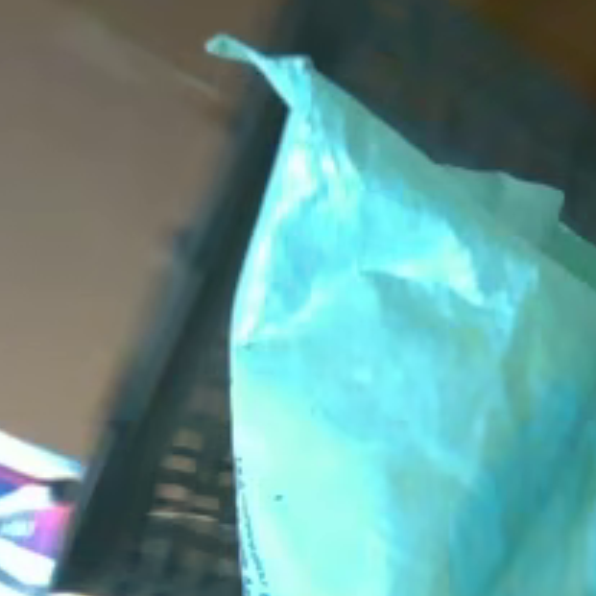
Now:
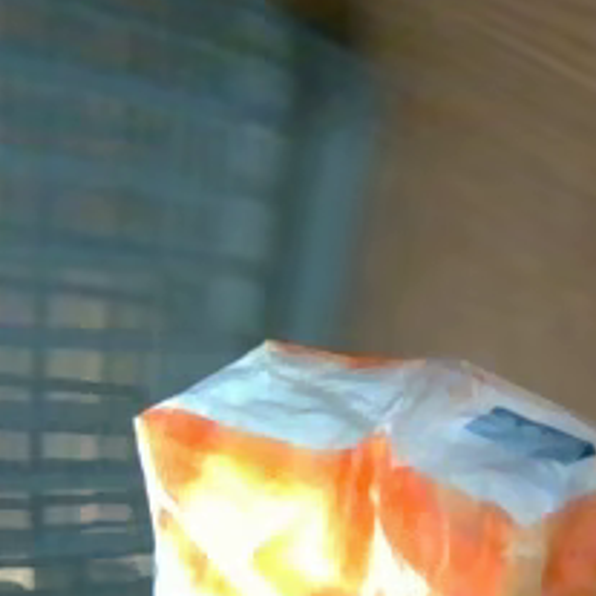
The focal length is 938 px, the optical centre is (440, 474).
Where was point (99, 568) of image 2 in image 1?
hidden
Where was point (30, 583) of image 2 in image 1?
hidden
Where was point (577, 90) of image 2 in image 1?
out of view
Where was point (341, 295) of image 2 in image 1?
out of view
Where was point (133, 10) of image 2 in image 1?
out of view
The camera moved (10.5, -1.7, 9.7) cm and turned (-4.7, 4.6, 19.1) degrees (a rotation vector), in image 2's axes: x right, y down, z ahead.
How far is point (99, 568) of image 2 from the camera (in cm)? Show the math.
In image 1: hidden, so can't triangulate
Depth by eye ≈ 47.0 cm
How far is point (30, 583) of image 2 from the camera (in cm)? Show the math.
In image 1: hidden, so can't triangulate
Depth by eye ≈ 45.7 cm
